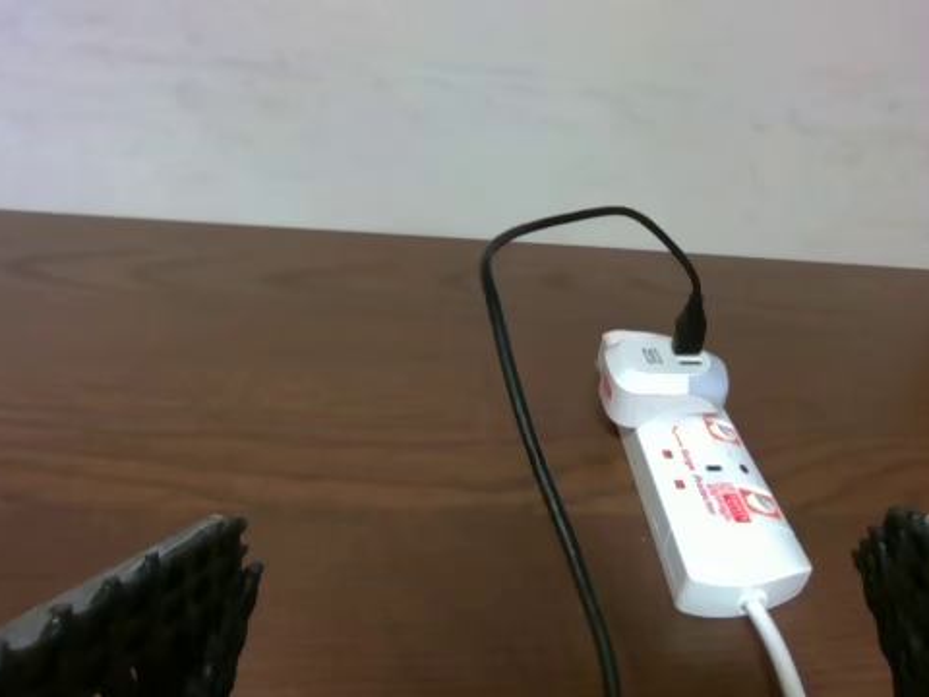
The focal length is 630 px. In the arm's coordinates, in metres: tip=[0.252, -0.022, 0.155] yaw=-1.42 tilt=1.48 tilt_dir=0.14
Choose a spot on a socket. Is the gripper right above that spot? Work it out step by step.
Socket: at (713, 508)
Spot straight below the gripper: below the image
Offset right in the image ≈ 0.094 m
Offset up in the image ≈ 0.163 m
Image right, in the arm's axes = (cos(yaw), sin(yaw)) = (cos(-1.42), sin(-1.42)) = (0.150, -0.989)
Image up, in the arm's axes = (-sin(yaw), cos(yaw)) = (0.989, 0.150)
Move = offset right · image right + offset up · image up = 0.094 · (0.150, -0.989) + 0.163 · (0.989, 0.150) = (0.175, -0.069) m
Goal = tip + move = (0.252, -0.022) + (0.175, -0.069) = (0.427, -0.091) m
Length of the move = √(0.175² + (-0.069)²) = 0.188 m
Lined up (within 0.02 m)? 0.188 ≥ 0.02, so no
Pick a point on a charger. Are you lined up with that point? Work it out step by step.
Charger: at (548, 483)
Spot straight below the gripper: below the image
Offset right in the image ≈ 0.016 m
Offset up in the image ≈ 0.199 m
Image right, in the arm's axes = (cos(yaw), sin(yaw)) = (cos(-1.42), sin(-1.42)) = (0.150, -0.989)
Image up, in the arm's axes = (-sin(yaw), cos(yaw)) = (0.989, 0.150)
Move = offset right · image right + offset up · image up = 0.016 · (0.150, -0.989) + 0.199 · (0.989, 0.150) = (0.199, 0.014) m
Goal = tip + move = (0.252, -0.022) + (0.199, 0.014) = (0.451, -0.008) m
Length of the move = √(0.199² + 0.014²) = 0.199 m
Lined up (within 0.02 m)? 0.199 ≥ 0.02, so no
